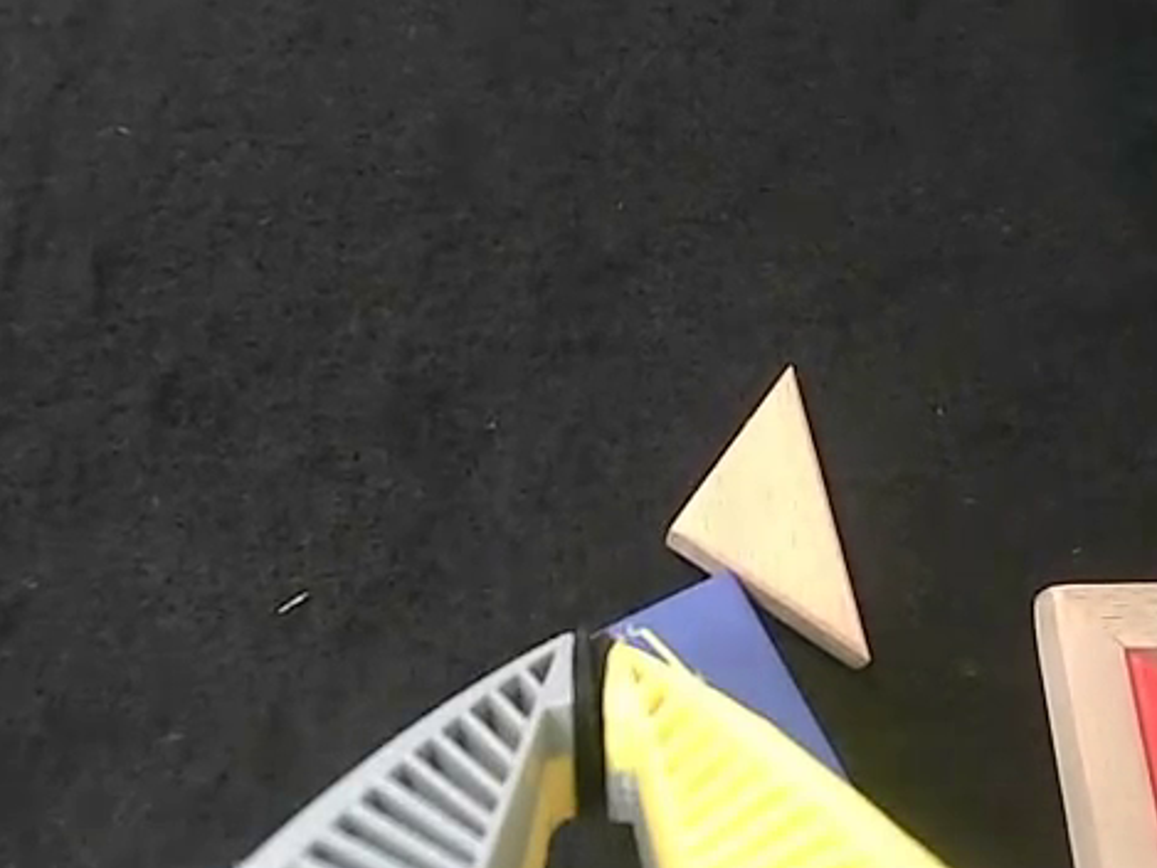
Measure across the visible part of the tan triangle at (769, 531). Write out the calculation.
True size ≈ 2.3 cm
Opposite edges: (683, 554), (831, 515)
Size in the image = √((831 - 683)² + (554 - 515)²) = 153 px
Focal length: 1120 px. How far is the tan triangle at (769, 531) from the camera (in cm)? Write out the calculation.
Depth = focal length × true size / size in the image = 1120 × 2.3 / 153 = 16.8 cm
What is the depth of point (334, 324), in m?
0.185
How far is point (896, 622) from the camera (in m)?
0.172
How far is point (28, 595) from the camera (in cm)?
16.4
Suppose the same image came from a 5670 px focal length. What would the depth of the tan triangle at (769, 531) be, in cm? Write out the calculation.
Depth = focal length × true size / size in the image = 5670 × 2.3 / 153 = 85.2 cm
